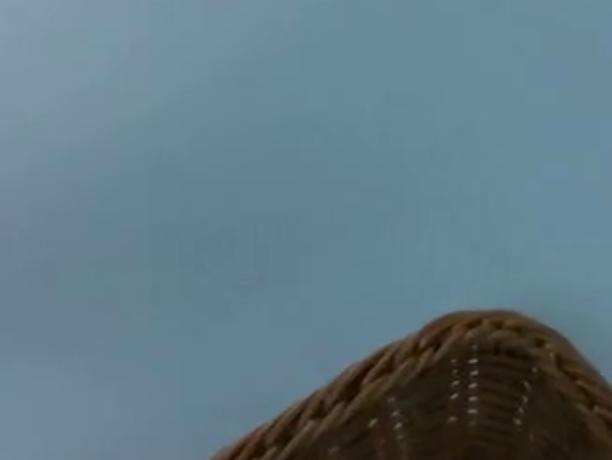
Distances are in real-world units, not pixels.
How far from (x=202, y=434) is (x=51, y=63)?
19.1 cm

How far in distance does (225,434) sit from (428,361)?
0.098 metres

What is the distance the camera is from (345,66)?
1.674 feet

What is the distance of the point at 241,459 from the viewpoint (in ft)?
1.200

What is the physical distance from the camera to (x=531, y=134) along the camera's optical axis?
485mm

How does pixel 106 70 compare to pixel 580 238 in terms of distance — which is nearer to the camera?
pixel 580 238

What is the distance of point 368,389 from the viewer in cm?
37.1

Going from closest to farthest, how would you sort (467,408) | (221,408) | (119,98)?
(467,408)
(221,408)
(119,98)

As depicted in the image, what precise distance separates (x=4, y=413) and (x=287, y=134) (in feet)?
0.535

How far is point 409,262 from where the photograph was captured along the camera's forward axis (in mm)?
461

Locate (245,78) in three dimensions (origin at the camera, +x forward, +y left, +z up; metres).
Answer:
(0.512, 0.026, 0.066)

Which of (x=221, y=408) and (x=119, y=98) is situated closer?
(x=221, y=408)

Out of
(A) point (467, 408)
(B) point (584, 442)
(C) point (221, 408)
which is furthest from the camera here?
(C) point (221, 408)

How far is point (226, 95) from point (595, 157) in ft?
0.528

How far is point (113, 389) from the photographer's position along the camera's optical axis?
0.446m

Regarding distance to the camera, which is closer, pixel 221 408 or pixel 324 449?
pixel 324 449

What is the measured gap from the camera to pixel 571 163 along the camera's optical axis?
477 mm

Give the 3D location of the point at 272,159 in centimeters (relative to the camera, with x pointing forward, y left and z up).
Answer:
(49.0, 1.4, 3.0)

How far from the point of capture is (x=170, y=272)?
46.8cm

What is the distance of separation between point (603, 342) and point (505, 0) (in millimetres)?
169

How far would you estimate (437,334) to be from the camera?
37.9cm

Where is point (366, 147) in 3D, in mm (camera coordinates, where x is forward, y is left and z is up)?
(489, -26, 35)

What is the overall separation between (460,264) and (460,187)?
3.6cm
